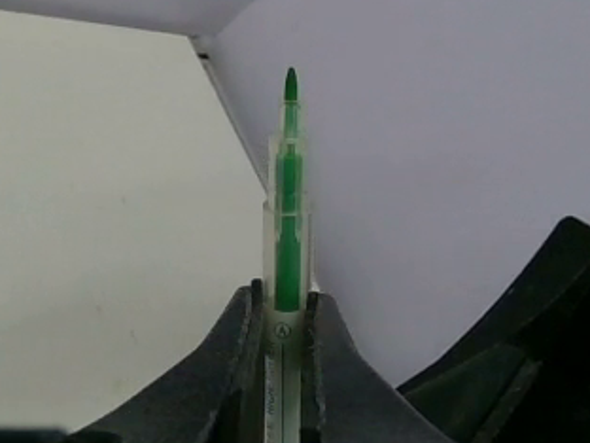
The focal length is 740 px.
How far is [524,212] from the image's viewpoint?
2.521ft

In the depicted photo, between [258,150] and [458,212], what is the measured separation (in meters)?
0.270

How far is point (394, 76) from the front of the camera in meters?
0.830

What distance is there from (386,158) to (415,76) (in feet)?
0.318

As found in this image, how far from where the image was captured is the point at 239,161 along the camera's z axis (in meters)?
0.859

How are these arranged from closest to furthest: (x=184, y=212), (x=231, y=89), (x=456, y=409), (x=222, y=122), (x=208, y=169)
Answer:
(x=456, y=409) < (x=184, y=212) < (x=208, y=169) < (x=222, y=122) < (x=231, y=89)

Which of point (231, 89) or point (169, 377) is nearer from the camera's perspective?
point (169, 377)

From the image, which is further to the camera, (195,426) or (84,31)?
(84,31)

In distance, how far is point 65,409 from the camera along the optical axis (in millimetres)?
546

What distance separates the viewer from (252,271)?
30.81 inches

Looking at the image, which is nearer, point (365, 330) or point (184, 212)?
point (184, 212)

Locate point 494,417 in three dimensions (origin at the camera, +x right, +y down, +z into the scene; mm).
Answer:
(65, 64, 238)

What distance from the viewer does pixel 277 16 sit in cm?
90.2

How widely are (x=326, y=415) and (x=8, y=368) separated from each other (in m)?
0.497

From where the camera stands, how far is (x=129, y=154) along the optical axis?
28.59 inches

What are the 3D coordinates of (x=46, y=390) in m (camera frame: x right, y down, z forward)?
(-0.180, 0.123, 0.542)

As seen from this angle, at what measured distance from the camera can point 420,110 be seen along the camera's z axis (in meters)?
0.818

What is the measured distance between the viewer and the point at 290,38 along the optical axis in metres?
0.896

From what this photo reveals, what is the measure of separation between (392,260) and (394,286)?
3.1 centimetres

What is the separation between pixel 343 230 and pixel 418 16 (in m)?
0.261

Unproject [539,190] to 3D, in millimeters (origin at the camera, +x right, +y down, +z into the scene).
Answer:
(254, -32, 758)

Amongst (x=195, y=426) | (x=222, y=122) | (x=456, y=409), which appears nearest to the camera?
(x=195, y=426)

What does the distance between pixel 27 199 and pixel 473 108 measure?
0.457 metres
